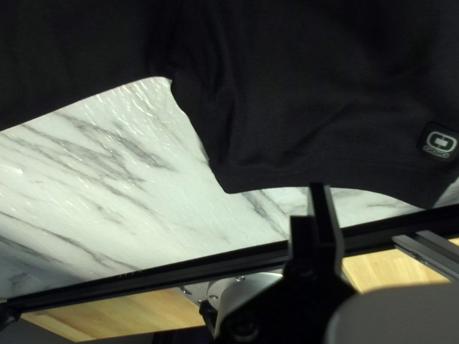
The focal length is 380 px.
With respect to the small badge at pixel (441, 142), what is the relative position of the black cloth at pixel (318, 80) along the camera's left/right, up/down and forward/back axes? (Unit: metres)
0.075 m left, 0.031 m up, 0.019 m back

Is the width of the small badge larger than 0.0096 m? Write 1 for yes and 0 for no.
1

